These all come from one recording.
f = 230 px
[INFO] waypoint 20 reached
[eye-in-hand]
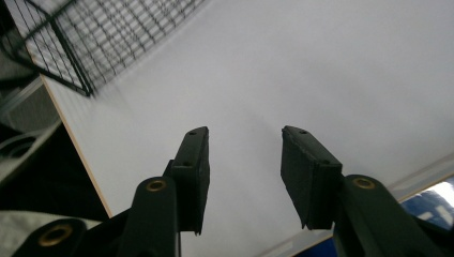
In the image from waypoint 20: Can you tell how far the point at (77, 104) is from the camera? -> ~24.0 cm
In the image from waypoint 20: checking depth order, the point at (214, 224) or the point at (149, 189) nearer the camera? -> The point at (149, 189)
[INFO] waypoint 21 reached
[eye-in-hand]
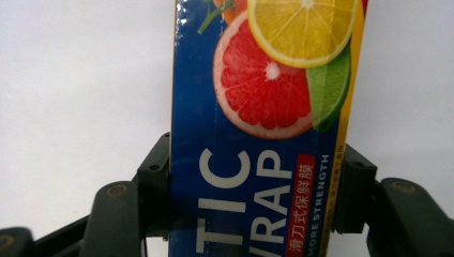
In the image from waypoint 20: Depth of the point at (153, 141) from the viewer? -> ~21.0 cm
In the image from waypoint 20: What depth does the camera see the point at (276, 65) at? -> ~20.5 cm
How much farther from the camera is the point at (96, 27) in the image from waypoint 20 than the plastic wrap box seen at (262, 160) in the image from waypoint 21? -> 19.4 cm
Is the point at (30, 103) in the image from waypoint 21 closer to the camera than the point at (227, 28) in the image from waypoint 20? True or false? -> True
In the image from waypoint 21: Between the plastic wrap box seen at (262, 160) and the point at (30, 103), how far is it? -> ~16.2 cm
